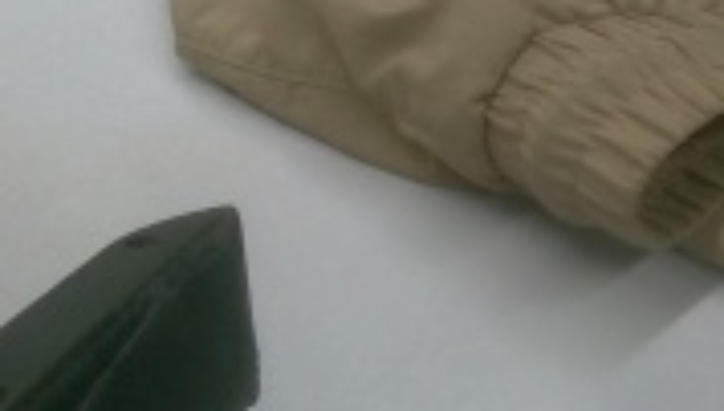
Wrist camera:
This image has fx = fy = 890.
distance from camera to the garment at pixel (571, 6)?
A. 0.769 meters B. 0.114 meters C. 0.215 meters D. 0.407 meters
C.

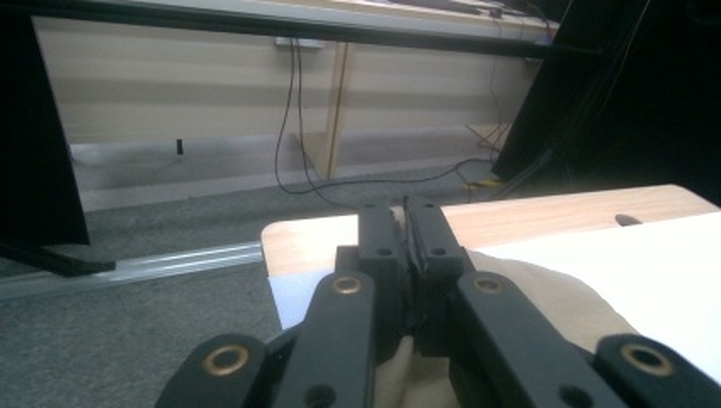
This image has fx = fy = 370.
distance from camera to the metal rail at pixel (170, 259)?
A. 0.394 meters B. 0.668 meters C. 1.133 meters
C.

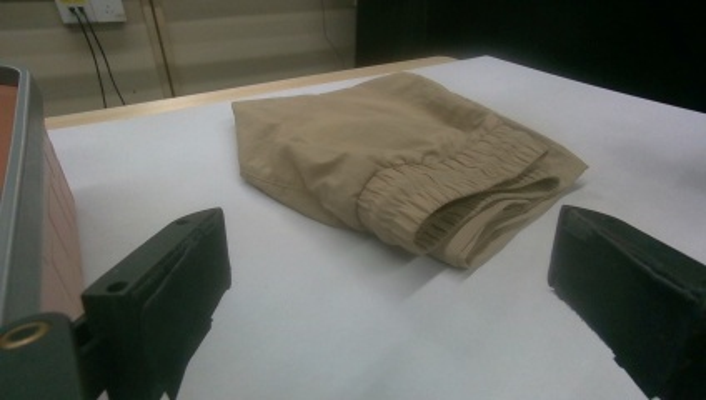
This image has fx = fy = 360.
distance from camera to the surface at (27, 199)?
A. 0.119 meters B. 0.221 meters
A.

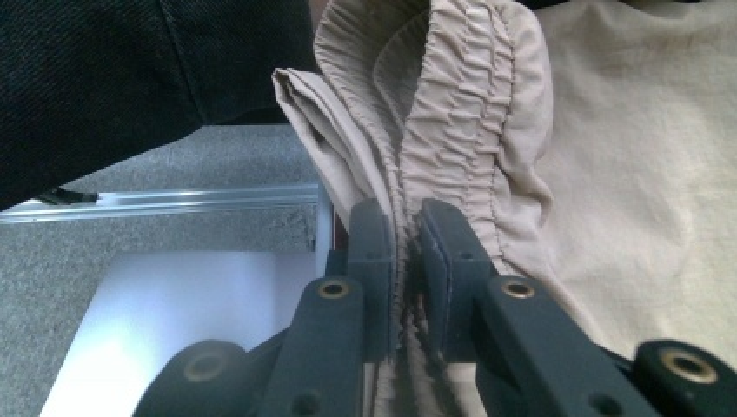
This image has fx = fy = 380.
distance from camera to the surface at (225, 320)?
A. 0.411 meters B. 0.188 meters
B.

